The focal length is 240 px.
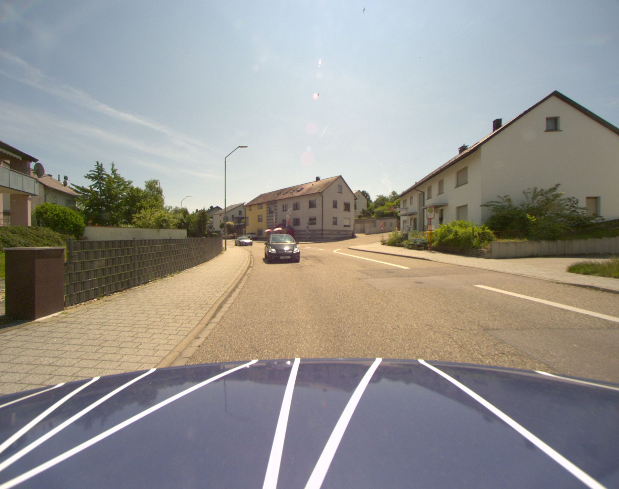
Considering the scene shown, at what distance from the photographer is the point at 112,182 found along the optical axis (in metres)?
34.3

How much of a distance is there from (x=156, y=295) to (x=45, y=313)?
7.03 ft

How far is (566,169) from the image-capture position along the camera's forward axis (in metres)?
15.7

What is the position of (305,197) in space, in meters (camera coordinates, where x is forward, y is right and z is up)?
(40.73, -0.90, 7.98)

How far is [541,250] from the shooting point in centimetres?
1256

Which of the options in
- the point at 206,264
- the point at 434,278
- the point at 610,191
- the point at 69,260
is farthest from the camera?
the point at 610,191

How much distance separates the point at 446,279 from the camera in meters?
8.38

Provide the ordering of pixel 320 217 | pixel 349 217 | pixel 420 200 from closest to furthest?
pixel 420 200 < pixel 320 217 < pixel 349 217

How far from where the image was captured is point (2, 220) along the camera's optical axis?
15.5 m

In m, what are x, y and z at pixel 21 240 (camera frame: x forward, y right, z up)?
(12.48, -15.95, 0.22)

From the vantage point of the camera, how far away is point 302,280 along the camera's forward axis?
346 inches

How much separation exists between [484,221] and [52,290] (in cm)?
1975

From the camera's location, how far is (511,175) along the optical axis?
51.6 ft

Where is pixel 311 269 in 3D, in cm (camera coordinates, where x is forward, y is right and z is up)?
(1108, 6, -114)

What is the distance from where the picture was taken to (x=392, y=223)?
54.8 m

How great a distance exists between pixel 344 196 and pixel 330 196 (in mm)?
3754

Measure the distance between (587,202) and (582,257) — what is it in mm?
6044

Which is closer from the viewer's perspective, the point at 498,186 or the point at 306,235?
the point at 498,186

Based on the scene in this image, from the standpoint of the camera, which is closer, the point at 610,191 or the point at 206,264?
the point at 206,264

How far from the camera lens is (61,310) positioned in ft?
13.8

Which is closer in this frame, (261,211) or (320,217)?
(320,217)

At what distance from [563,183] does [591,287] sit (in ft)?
44.4

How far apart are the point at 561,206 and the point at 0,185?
3205 centimetres
